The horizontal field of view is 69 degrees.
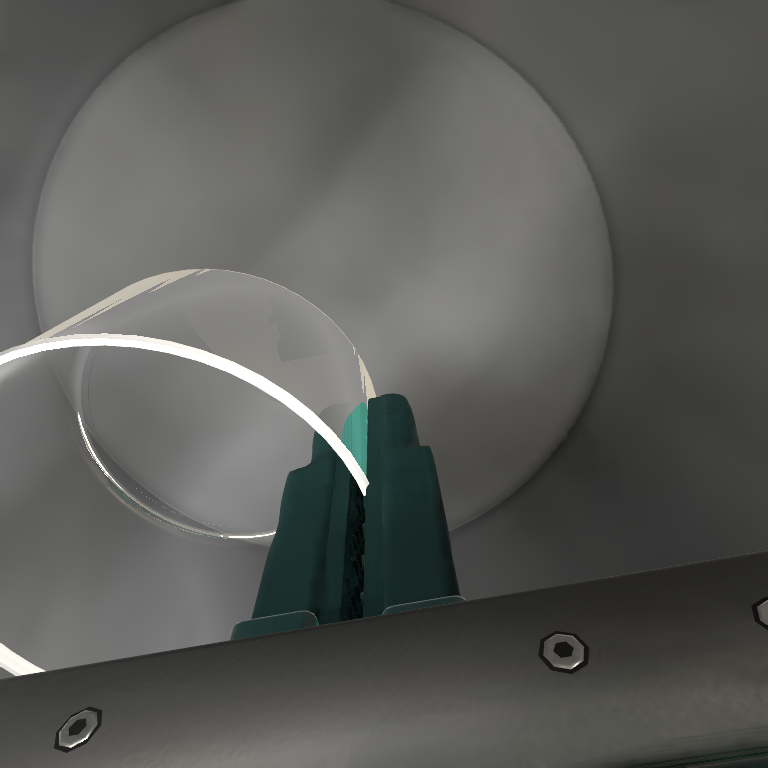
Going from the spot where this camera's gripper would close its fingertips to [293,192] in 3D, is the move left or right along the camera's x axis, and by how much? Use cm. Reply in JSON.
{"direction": "left", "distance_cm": 2.5}

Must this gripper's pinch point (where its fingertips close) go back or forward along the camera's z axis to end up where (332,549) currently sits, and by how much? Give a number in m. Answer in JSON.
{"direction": "back", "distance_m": 0.056}

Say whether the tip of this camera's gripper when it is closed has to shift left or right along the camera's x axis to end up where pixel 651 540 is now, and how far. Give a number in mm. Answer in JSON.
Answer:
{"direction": "right", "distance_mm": 84}

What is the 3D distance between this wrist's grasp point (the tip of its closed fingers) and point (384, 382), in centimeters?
6.0

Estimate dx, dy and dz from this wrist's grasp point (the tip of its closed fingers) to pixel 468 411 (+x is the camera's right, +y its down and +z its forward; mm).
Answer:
(36, -2, 64)

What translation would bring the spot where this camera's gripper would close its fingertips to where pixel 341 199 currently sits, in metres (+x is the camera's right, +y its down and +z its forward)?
(-0.010, -0.073, 0.030)

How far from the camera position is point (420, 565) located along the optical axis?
0.087 meters

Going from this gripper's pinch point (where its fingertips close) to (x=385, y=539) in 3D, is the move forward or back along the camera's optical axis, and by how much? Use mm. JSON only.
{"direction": "back", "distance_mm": 58}

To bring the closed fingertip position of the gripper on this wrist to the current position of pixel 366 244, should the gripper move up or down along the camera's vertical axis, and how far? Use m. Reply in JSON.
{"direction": "up", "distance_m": 0.060}

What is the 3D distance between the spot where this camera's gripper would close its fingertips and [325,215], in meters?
0.077

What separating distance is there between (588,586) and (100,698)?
0.180 ft

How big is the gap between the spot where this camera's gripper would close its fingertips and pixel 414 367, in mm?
61

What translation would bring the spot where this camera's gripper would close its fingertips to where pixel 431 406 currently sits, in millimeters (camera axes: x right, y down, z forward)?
(22, -4, 62)

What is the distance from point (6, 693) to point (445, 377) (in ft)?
0.538

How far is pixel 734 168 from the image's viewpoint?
0.386ft

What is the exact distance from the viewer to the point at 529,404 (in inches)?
8.46

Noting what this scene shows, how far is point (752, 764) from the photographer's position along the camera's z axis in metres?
0.044

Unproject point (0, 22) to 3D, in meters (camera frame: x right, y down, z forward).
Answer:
(-0.082, -0.077, 0.120)

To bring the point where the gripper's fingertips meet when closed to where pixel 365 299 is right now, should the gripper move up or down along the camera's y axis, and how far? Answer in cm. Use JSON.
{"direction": "up", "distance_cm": 4.2}

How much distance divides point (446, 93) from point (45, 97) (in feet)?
0.371
